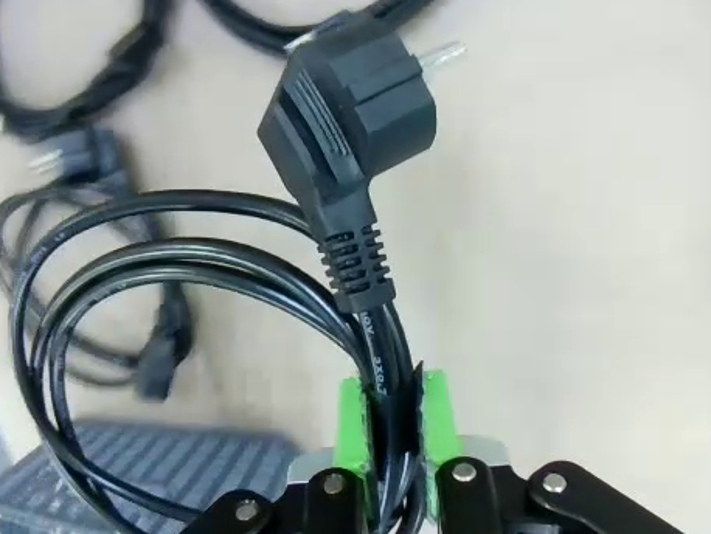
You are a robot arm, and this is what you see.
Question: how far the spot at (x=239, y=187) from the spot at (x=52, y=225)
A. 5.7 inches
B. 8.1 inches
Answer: A. 5.7 inches

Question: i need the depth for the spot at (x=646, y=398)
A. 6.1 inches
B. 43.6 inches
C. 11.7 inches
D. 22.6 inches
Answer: C. 11.7 inches

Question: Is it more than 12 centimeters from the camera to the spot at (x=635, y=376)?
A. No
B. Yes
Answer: B. Yes

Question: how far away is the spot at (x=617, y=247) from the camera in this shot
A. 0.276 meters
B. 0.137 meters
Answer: A. 0.276 meters

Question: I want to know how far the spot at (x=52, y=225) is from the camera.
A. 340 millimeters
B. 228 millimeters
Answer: A. 340 millimeters

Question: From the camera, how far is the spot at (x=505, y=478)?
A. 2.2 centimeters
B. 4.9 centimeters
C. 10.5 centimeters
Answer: C. 10.5 centimeters

